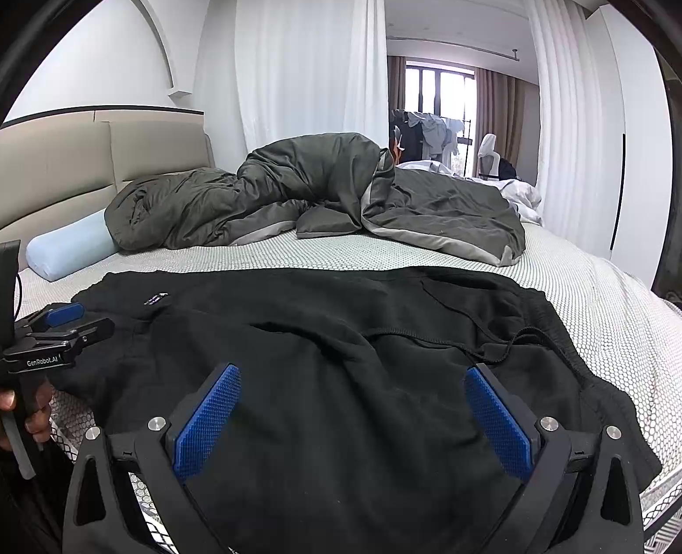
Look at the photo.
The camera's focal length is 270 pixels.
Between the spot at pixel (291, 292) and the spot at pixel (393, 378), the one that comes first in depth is the spot at pixel (393, 378).
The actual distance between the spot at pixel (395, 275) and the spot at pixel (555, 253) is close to 21.1 in.
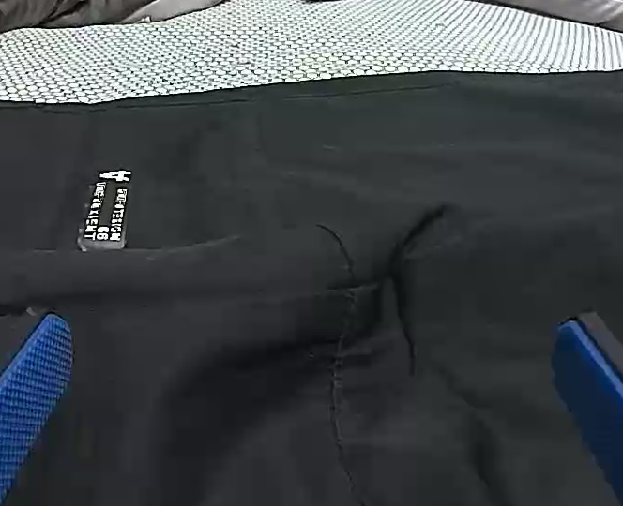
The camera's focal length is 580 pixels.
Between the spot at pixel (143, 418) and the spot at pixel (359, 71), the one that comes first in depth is the spot at pixel (143, 418).
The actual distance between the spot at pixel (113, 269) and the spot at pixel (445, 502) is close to 5.5 in.
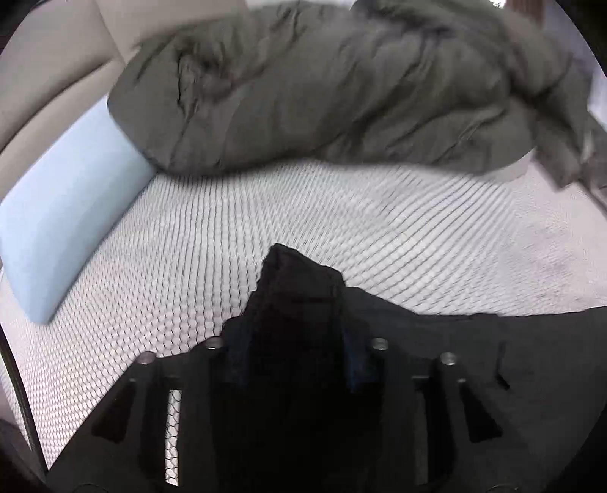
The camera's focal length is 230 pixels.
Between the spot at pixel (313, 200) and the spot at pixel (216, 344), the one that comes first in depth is the spot at pixel (216, 344).
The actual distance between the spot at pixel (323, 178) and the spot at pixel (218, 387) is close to 8.8 in.
